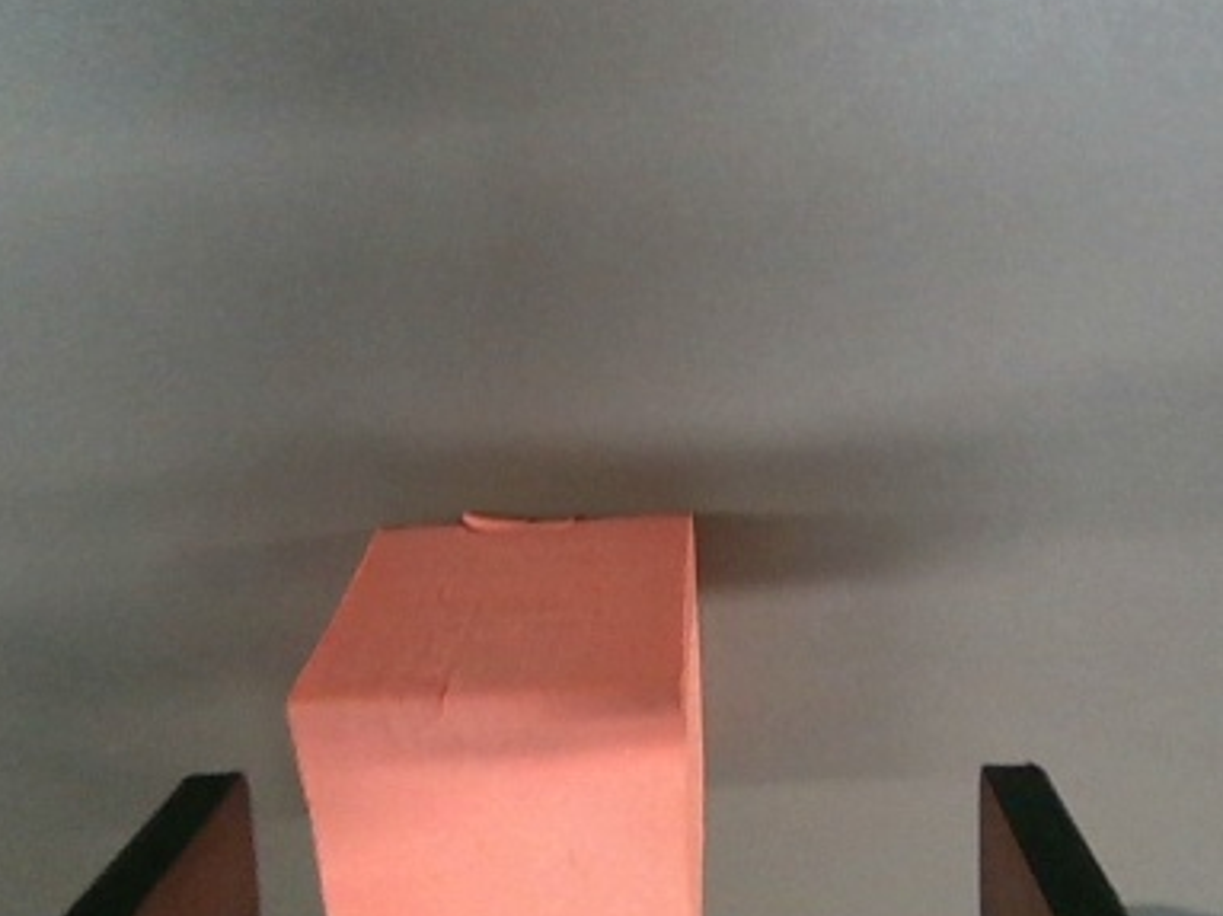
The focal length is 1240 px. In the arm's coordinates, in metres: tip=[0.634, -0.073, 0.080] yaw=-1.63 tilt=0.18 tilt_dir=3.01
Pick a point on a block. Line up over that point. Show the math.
Block: pixel (496, 690)
Where the gripper would land: (633, 649)
Offset right in the picture ~ -0.022 m
Offset up in the picture ~ -0.003 m
Picture right, in the arm's axes = (cos(yaw), sin(yaw)) = (cos(-1.63), sin(-1.63)) = (-0.059, -0.998)
Picture up, in the arm's axes = (-sin(yaw), cos(yaw)) = (0.998, -0.059)
Move = offset right * picture right + offset up * picture up = -0.022 * (-0.059, -0.998) + (-0.003) * (0.998, -0.059) = (-0.002, 0.022) m
Goal = tip + move = (0.634, -0.073) + (-0.002, 0.022) = (0.632, -0.051) m
Length of the move = sqrt((-0.002)**2 + 0.022**2) = 0.022 m
Lined up already (within 0.02 m)? 0.022 >= 0.02, so no
